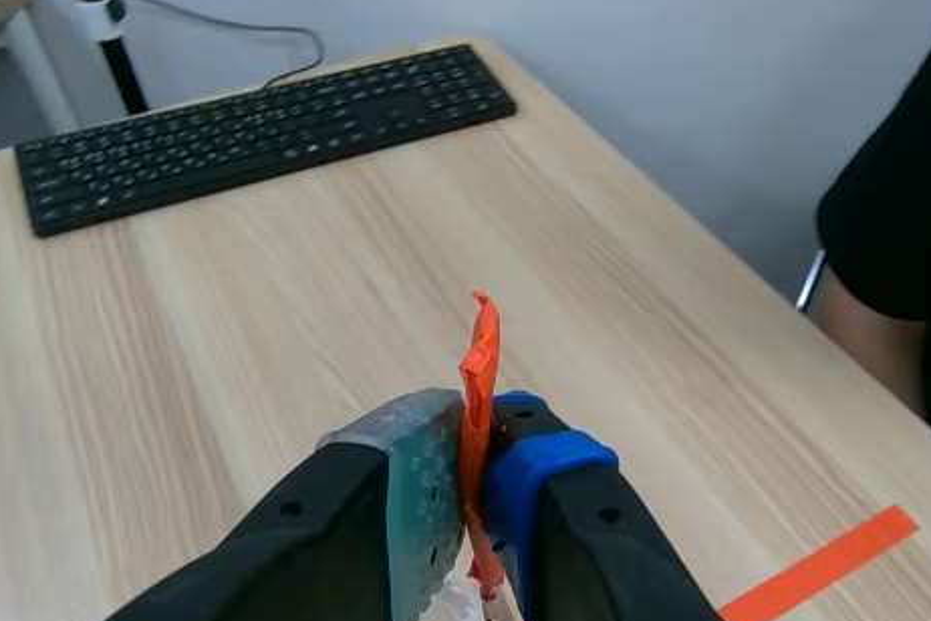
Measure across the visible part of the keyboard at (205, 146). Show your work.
Physical span ≈ 41.9 cm
Edges: (24, 193), (491, 72)
Span in the image = √((491 - 24)² + (193 - 72)²) = 482 px
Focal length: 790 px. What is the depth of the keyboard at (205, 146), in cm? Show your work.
Distance = focal length × physical span / span in the image = 790 × 41.9 / 482 = 68.7 cm
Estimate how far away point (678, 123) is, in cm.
87.7
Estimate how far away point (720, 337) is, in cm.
57.0
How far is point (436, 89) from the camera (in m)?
0.744
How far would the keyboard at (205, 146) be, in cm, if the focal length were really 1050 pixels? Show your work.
Distance = focal length × physical span / span in the image = 1050 × 41.9 / 482 = 91.3 cm
